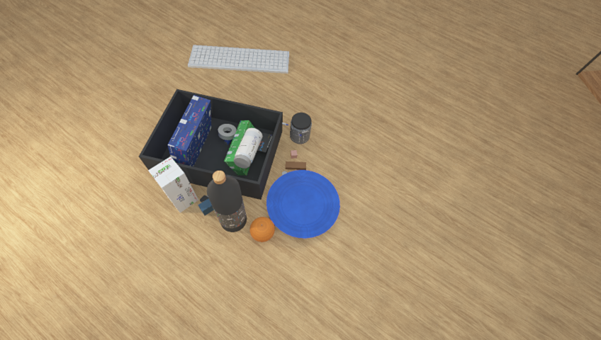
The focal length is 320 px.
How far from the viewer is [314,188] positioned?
3.695 feet

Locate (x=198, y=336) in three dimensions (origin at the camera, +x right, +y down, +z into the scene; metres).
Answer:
(-0.284, 0.465, 0.884)

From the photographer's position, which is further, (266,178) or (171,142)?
(266,178)

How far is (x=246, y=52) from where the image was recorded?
142.0cm

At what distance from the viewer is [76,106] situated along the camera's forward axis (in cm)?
123.4

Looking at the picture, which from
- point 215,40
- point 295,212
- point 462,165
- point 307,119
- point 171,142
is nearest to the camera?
point 171,142

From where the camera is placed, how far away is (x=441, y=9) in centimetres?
170.3

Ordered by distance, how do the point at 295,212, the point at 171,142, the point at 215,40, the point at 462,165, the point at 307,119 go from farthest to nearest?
the point at 215,40 → the point at 462,165 → the point at 307,119 → the point at 295,212 → the point at 171,142

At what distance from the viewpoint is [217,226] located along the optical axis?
1040mm

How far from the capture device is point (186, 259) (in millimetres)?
982

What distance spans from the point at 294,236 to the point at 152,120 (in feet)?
2.35

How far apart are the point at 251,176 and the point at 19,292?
745mm

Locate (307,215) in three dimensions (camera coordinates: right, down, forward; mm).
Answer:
(25, 155, 1075)

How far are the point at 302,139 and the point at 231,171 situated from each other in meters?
0.29

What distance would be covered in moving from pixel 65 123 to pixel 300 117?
2.909ft

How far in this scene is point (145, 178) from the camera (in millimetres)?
1106

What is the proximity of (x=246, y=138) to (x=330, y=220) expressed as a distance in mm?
392

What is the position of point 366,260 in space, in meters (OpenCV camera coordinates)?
(0.211, 0.291, 1.018)

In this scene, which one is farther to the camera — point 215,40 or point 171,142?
point 215,40

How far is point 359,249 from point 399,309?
208 millimetres

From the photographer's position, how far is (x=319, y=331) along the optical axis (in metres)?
0.91

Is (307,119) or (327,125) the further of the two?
(327,125)

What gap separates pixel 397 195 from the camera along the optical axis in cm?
114.0
